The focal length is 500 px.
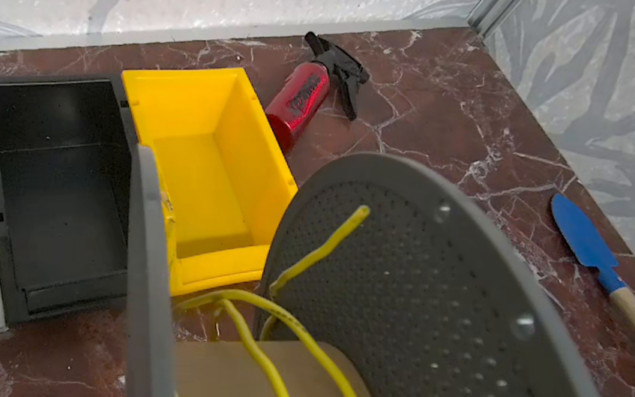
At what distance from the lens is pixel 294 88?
55.7 cm

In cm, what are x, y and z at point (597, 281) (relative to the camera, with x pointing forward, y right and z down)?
(67.0, 29.3, 9.1)

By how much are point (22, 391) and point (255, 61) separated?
439mm

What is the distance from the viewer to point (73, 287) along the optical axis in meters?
0.336

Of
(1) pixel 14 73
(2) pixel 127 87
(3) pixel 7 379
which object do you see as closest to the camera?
(3) pixel 7 379

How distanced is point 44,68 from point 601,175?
0.736m

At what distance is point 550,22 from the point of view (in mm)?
859

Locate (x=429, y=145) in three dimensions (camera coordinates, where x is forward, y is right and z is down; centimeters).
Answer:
(67.9, 12.2, -5.5)

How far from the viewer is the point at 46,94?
0.386 meters

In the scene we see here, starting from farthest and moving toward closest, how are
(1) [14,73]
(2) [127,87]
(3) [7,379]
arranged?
(1) [14,73]
(2) [127,87]
(3) [7,379]

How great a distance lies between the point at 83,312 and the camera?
0.371m

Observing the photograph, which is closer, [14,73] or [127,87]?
[127,87]

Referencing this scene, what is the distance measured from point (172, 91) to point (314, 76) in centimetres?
17.8

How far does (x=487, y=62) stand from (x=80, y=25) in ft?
1.853

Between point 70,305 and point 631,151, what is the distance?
0.738 m

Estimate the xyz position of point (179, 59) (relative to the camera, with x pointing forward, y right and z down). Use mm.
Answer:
(570, -158, -147)

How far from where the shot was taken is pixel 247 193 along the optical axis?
48.6 cm

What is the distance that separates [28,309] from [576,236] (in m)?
0.609

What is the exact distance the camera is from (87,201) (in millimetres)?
422

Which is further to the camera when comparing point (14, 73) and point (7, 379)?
point (14, 73)

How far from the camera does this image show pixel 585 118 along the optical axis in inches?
33.01

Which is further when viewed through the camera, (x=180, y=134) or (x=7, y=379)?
(x=180, y=134)

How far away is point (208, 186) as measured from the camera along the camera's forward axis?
0.494 metres
